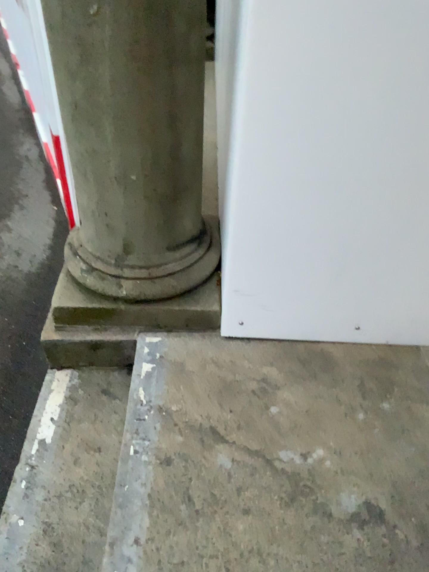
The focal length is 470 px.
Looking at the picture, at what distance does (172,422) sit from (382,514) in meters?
0.60

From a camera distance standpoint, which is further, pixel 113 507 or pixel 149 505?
pixel 113 507

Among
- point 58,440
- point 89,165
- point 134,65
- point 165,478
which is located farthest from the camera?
point 58,440

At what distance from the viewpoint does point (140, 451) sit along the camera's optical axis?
1301 millimetres

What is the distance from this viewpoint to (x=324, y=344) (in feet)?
5.28

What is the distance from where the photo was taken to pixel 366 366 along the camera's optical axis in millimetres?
1538

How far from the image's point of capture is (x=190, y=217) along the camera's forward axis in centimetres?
158

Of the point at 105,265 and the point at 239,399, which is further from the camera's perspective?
the point at 105,265

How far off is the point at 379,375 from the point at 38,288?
1.45 m

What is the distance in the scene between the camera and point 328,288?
1.48m

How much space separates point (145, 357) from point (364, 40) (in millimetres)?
1074

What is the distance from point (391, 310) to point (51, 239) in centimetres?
165

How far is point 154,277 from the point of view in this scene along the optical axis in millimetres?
1559

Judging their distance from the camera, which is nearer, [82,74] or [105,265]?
[82,74]

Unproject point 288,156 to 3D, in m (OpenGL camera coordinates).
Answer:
(0.19, 0.31, -1.17)

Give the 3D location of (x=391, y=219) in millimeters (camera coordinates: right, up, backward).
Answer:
(490, 168, -1303)

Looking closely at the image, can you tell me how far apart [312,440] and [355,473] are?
0.14 m

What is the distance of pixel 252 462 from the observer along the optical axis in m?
1.28

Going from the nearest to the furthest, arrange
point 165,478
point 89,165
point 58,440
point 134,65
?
1. point 134,65
2. point 165,478
3. point 89,165
4. point 58,440

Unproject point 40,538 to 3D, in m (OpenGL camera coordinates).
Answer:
(-0.47, -0.70, -1.27)

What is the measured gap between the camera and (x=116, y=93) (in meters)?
1.18

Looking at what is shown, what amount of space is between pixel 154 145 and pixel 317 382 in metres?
0.87

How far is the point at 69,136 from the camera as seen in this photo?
131cm
